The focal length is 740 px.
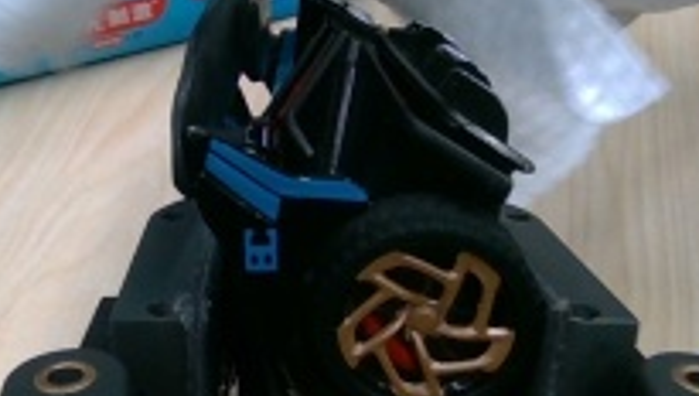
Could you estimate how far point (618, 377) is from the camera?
75 mm

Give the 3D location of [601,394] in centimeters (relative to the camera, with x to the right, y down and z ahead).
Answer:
(2.5, 1.9, 7.5)

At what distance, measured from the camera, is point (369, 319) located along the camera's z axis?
0.251ft

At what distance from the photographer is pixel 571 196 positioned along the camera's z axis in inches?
10.41

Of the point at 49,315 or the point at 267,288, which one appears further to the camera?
the point at 49,315

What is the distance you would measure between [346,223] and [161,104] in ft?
0.75

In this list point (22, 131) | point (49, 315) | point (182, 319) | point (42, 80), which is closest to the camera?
point (182, 319)

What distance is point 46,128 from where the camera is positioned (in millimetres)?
278

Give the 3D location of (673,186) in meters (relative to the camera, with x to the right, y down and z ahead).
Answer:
(0.112, -0.004, 0.270)

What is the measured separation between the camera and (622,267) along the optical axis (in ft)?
0.81

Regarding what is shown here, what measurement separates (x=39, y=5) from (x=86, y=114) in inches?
8.23

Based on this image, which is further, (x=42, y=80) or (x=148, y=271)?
(x=42, y=80)

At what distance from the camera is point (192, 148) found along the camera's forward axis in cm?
7.9

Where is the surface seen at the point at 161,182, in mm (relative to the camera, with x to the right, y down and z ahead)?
(-68, -6, 261)

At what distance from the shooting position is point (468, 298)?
79 millimetres

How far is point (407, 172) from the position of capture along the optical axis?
0.08 m

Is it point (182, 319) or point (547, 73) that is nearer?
point (182, 319)

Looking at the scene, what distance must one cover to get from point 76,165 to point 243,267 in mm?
207

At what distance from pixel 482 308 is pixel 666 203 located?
0.687 feet

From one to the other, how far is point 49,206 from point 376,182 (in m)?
0.20

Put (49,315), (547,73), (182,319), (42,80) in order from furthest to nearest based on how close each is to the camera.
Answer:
1. (42,80)
2. (49,315)
3. (547,73)
4. (182,319)

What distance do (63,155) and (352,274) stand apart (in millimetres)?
224

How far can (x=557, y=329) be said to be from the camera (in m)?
0.07
